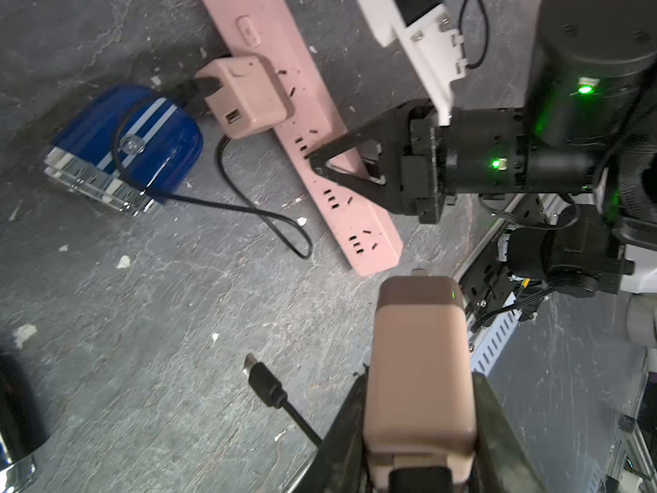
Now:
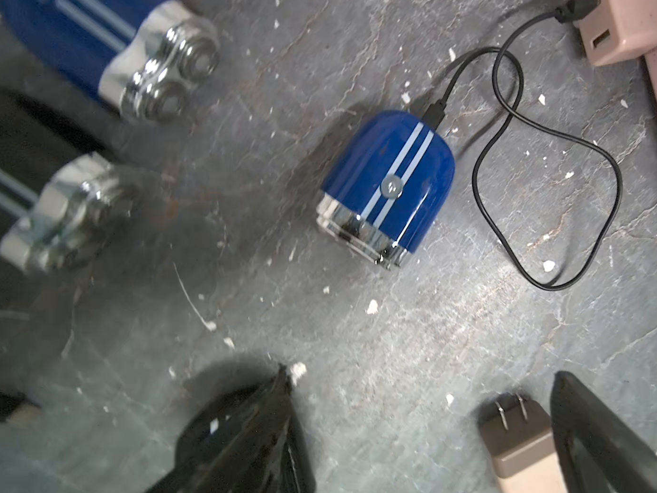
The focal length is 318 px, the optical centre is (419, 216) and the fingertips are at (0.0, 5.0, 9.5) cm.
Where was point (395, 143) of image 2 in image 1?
[137, 109]
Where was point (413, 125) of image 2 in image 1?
[155, 98]
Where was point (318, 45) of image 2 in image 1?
[47, 19]
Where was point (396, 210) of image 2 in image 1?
[138, 164]
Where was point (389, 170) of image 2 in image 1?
[129, 130]
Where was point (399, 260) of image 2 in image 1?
[147, 207]
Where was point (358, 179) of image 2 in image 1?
[96, 135]
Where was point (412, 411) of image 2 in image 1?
[175, 353]
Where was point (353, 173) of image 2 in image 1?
[90, 130]
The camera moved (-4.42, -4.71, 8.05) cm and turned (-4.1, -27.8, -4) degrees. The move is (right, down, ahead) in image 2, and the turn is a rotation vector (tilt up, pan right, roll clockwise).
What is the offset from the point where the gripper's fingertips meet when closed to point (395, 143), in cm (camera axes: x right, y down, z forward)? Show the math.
Match in image 1: (137, 109)
Lens distortion: small
Corrected for the turn = (137, 109) rotated by (4.1, 27.8, 4) degrees = (344, 100)
Disparity in x = 344 - 395 = -51 px
Pixels from centre = 344 - 419 = -75 px
Depth = (focal length * move right - pixels from centre * move ahead) / disparity = (318 * (-4.42) - (-75) * 8.05) / (-51) = (-1405.56 - (-603.75)) / (-51) = -801.81 / (-51) = 15.7 cm
Right of the camera: about -1.2 cm
Down from the camera: about -3.4 cm
From the fingertips = (right, down, depth) - fingertips = (-1.2, -3.4, 15.7) - (0.0, 5.0, 9.5) = (-1.2, -8.4, 6.2) cm
Would closing now pinch that exact spot? no
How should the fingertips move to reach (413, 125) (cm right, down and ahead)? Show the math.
Match in image 1: (155, 98)
Lens distortion: small
Corrected for the turn = (155, 98) rotated by (4.1, 27.8, 4) degrees = (356, 90)
Disparity in x = 356 - 413 = -57 px
Pixels from centre = 356 - 419 = -63 px
Depth = (focal length * move right - pixels from centre * move ahead) / disparity = (318 * (-4.42) - (-63) * 8.05) / (-57) = (-1405.56 - (-507.15)) / (-57) = -898.41 / (-57) = 15.8 cm
Right of the camera: about -0.3 cm
Down from the camera: about -4.2 cm
From the fingertips = (right, down, depth) - fingertips = (-0.3, -4.2, 15.8) - (0.0, 5.0, 9.5) = (-0.3, -9.2, 6.3) cm
Would closing now pinch that exact spot? no
